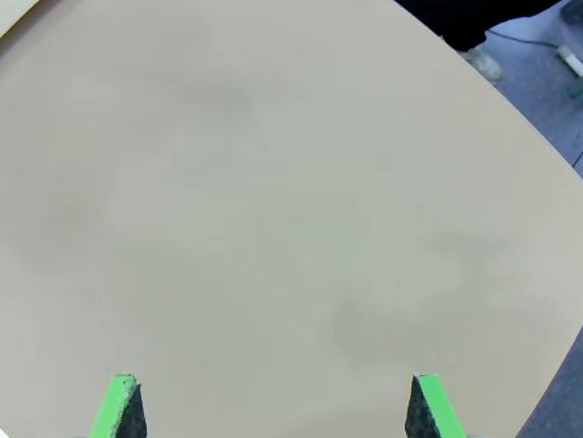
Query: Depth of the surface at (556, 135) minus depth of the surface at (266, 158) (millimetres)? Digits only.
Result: 1158
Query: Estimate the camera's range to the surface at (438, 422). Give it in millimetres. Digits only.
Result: 108
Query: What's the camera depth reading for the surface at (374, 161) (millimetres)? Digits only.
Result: 452
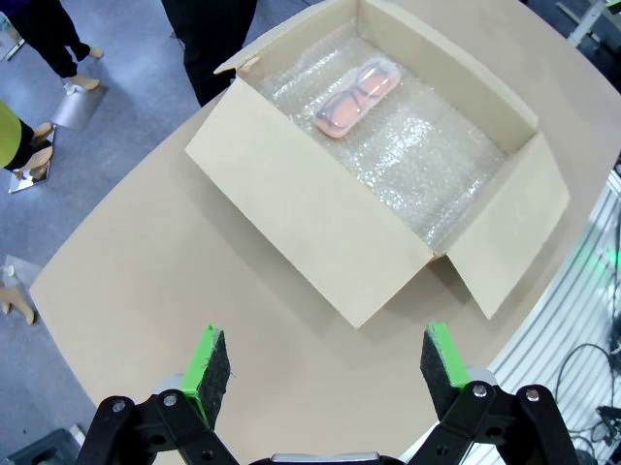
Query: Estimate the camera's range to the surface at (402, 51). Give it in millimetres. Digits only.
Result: 512
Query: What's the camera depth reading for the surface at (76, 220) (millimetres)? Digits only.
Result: 1456
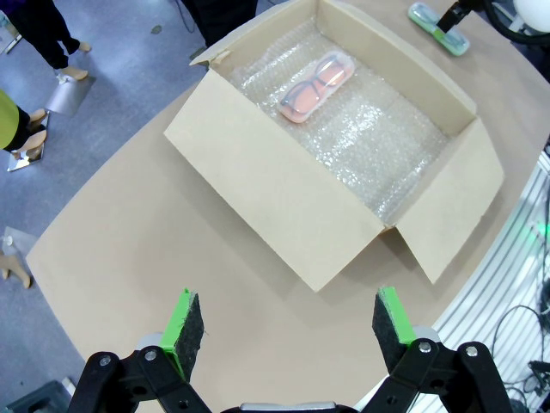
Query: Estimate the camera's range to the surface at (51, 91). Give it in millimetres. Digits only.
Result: 1625
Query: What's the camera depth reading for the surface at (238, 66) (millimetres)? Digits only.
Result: 496
